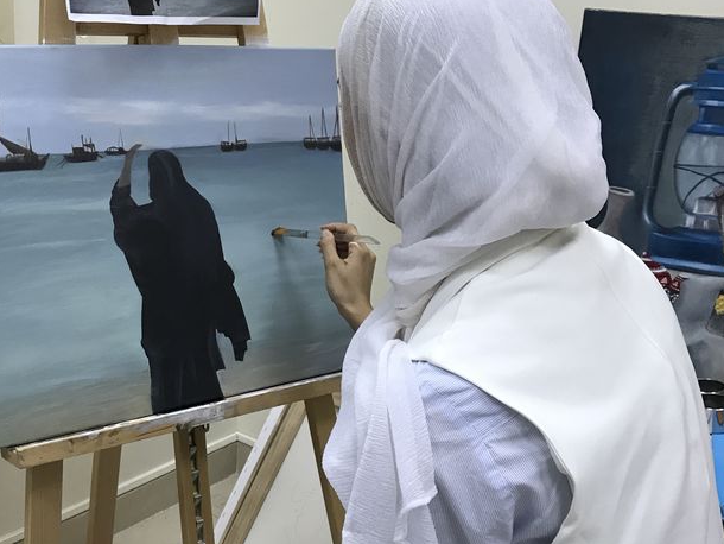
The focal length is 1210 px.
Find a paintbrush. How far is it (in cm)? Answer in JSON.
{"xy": [318, 234], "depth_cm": 186.3}
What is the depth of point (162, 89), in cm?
172.0
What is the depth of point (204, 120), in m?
1.76
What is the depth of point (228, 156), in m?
1.78
